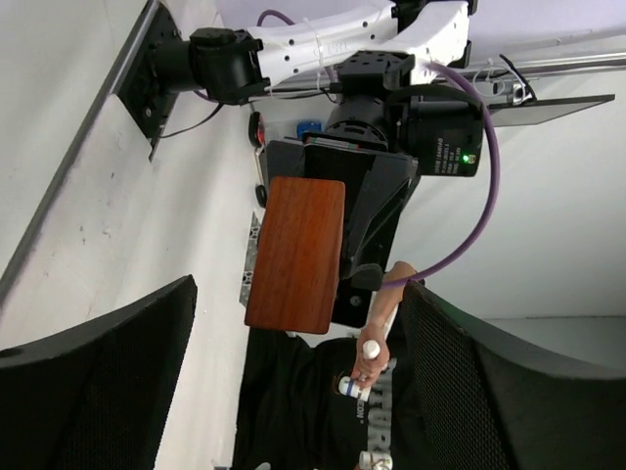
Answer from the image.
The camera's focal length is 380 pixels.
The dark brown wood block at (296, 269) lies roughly 18 mm from the fingertips.
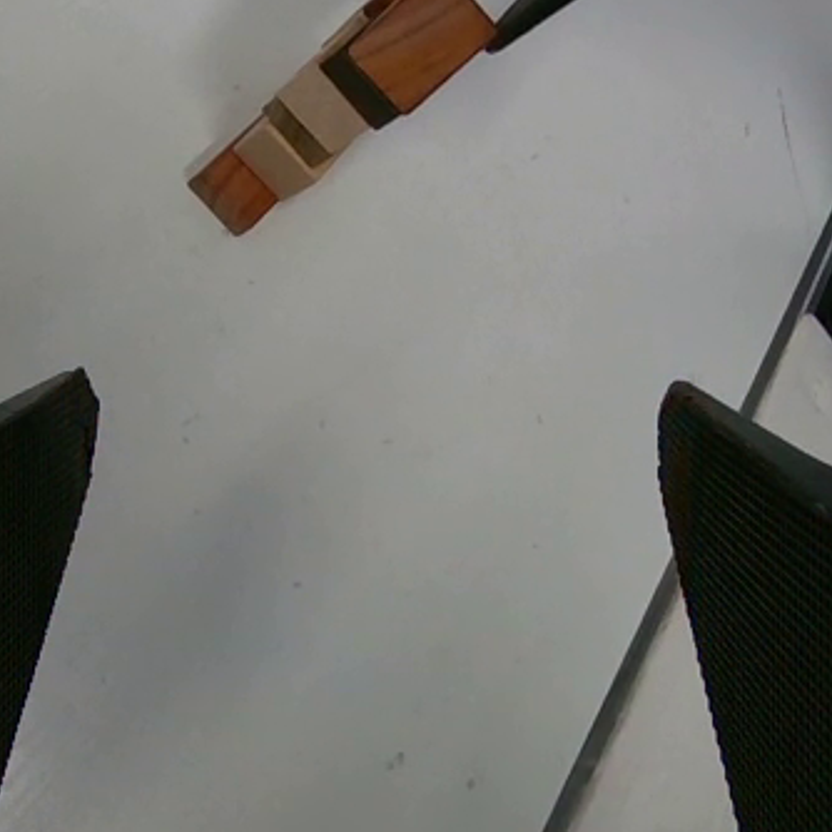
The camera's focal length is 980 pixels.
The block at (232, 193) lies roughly 253 mm from the fingertips.
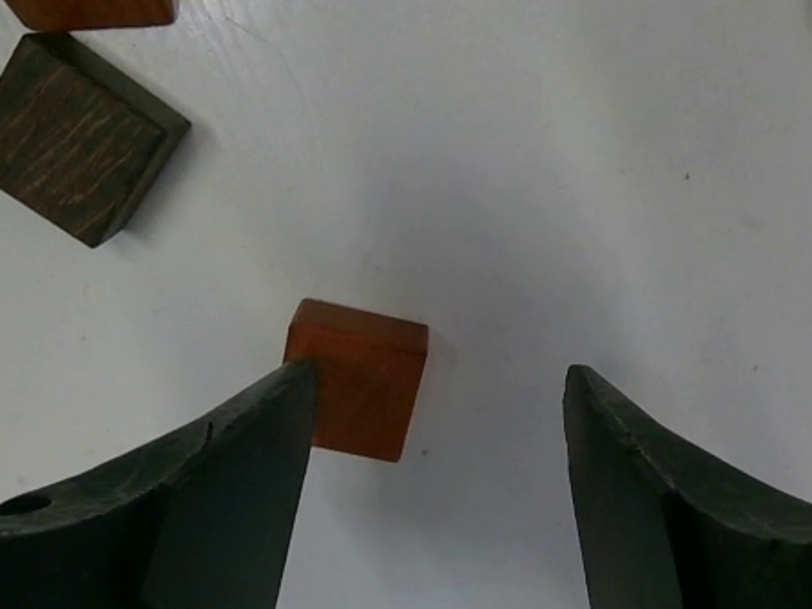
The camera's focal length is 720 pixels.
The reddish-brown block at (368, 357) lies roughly 16 mm from the fingertips.
